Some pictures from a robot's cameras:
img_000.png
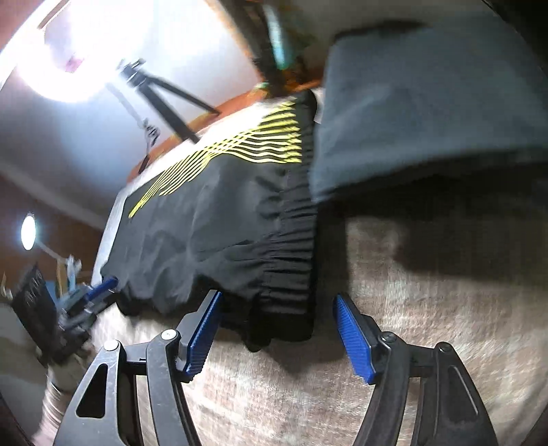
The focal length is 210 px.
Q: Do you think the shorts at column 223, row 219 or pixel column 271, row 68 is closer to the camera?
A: shorts at column 223, row 219
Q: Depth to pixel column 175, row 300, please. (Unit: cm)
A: 17.2
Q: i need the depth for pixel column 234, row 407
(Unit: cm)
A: 12.3
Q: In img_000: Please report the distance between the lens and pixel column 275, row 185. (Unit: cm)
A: 16.6
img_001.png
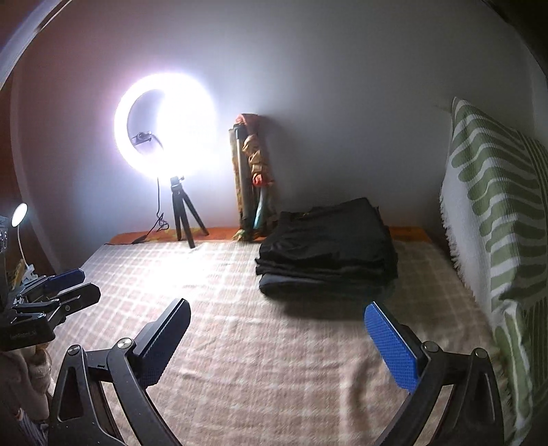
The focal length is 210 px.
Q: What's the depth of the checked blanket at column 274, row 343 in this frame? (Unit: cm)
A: 31.2
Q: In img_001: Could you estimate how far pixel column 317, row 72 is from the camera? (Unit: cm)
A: 38.7
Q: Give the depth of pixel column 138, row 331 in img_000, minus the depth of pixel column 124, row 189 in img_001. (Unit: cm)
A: -39.7
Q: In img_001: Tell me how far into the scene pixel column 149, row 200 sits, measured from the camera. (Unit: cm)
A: 62.7
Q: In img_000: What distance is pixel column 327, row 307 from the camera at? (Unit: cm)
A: 12.3
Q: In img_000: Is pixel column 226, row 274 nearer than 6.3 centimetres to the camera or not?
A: No
